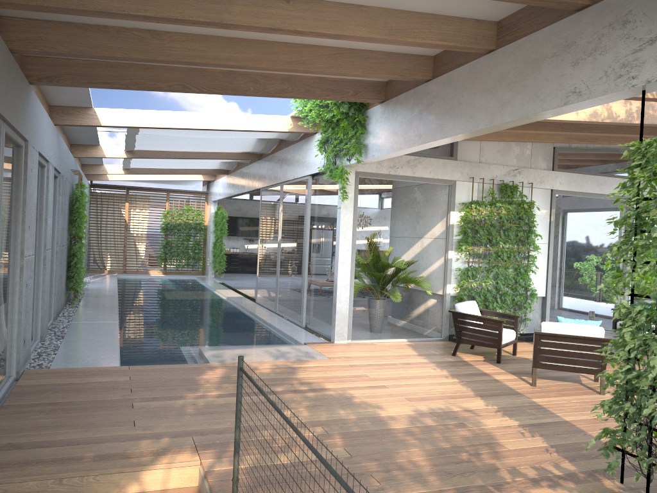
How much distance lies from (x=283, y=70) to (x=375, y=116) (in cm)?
214

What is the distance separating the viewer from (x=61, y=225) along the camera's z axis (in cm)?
987

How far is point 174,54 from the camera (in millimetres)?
5330

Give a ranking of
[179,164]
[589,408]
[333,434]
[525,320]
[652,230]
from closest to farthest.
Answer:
[652,230] → [333,434] → [589,408] → [525,320] → [179,164]

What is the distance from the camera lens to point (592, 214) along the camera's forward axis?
10482 millimetres

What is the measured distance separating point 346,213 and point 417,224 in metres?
1.27

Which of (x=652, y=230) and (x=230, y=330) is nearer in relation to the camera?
(x=652, y=230)

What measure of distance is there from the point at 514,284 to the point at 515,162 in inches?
82.7

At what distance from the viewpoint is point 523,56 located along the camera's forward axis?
4845mm

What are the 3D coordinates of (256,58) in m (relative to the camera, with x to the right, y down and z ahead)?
(-0.70, -1.85, 5.60)

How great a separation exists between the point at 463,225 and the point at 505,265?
1058 millimetres

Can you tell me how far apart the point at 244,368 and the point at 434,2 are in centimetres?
449

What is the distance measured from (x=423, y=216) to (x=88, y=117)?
212 inches

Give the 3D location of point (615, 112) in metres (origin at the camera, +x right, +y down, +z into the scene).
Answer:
(3.84, -1.80, 7.61)

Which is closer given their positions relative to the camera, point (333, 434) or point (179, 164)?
point (333, 434)

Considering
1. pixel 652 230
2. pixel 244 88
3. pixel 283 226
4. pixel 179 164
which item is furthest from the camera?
pixel 179 164

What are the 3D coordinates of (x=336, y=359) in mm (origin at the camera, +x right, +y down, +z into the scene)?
(107, 1500, 7579)

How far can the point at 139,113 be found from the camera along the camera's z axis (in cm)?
884

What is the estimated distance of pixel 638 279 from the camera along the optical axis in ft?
12.5

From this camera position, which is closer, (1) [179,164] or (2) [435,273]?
(2) [435,273]

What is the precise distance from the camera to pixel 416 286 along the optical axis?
9236 millimetres

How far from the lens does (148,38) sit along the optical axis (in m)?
5.25

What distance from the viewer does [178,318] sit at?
11047mm
